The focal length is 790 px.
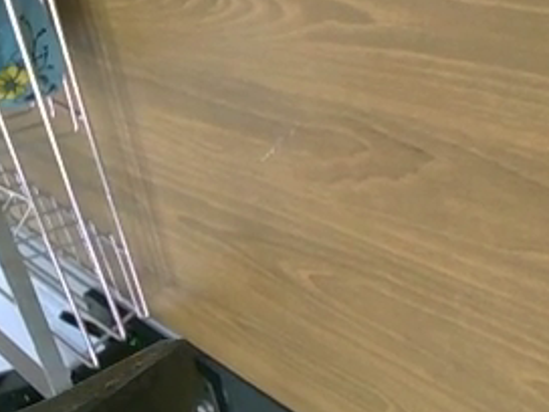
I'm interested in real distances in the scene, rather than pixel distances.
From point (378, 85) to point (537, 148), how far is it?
82 mm

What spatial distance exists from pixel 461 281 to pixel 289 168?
4.64 inches

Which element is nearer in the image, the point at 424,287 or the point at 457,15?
the point at 457,15

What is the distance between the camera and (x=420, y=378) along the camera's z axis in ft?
1.388

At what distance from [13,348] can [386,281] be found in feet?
1.207

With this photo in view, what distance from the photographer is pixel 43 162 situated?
719mm

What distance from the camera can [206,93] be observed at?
460mm

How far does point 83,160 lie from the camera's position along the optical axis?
0.644 m

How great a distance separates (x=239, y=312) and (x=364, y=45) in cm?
27.2

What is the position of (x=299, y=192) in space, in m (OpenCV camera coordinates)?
(0.014, -0.007, 0.432)

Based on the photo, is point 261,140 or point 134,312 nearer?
point 261,140

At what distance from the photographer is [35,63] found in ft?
1.626

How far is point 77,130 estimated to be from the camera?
2.050 feet

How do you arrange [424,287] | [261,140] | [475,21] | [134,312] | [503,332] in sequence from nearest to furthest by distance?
[475,21] → [503,332] → [424,287] → [261,140] → [134,312]

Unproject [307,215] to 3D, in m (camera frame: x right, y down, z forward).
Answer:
(0.019, 0.005, 0.436)

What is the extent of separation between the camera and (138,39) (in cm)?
49.1

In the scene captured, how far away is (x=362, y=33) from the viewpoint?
1.106 ft

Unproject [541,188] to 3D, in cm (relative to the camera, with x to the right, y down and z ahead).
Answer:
(10.4, -0.7, 29.6)

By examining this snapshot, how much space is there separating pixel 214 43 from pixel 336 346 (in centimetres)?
19.0

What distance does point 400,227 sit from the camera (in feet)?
1.237

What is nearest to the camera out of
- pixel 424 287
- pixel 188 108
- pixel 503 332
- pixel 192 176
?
pixel 503 332

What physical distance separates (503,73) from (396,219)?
0.109 metres

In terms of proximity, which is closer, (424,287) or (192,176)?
(424,287)
